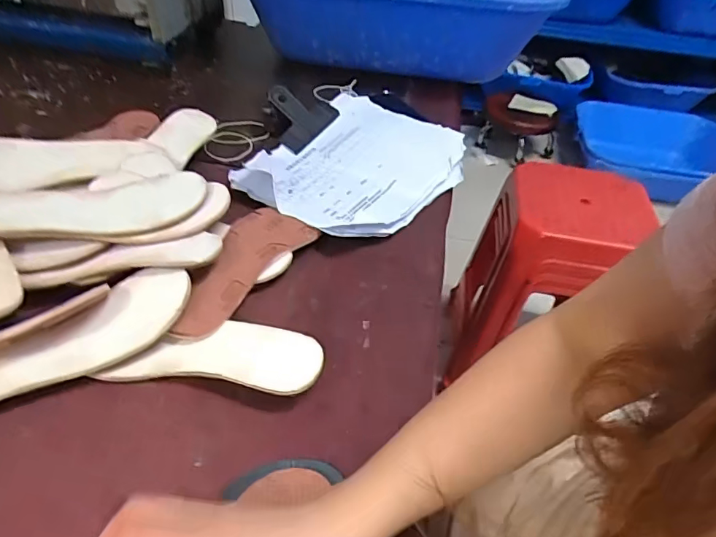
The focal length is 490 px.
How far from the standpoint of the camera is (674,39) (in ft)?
6.367

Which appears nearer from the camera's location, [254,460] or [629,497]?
[629,497]

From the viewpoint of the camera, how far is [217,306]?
0.451 m

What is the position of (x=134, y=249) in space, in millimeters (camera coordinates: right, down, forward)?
(-214, -18, 471)

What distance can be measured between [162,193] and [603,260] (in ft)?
2.467

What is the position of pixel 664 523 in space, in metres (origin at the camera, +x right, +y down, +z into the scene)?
(0.105, 0.087, 0.168)

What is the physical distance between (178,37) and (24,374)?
65.6 centimetres

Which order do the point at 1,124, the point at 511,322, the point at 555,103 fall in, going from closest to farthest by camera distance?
the point at 1,124
the point at 511,322
the point at 555,103

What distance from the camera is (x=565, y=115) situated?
2.137 meters

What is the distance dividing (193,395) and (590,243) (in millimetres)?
749

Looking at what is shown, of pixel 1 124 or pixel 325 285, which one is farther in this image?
pixel 1 124

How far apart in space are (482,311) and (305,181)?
1.856 ft

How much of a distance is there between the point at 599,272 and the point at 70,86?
37.96 inches

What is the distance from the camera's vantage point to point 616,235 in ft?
2.933

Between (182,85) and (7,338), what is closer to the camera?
(7,338)

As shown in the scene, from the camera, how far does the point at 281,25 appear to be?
0.836 metres

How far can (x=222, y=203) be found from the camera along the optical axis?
51.0cm

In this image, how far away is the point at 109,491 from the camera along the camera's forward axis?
0.351 meters

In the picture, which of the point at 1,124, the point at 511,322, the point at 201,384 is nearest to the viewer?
the point at 201,384

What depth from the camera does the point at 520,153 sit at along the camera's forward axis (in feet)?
6.626

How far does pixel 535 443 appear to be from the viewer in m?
0.307

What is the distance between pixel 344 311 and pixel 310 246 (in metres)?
0.091

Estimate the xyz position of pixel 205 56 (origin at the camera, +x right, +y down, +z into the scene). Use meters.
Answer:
(-0.278, -0.386, 0.896)
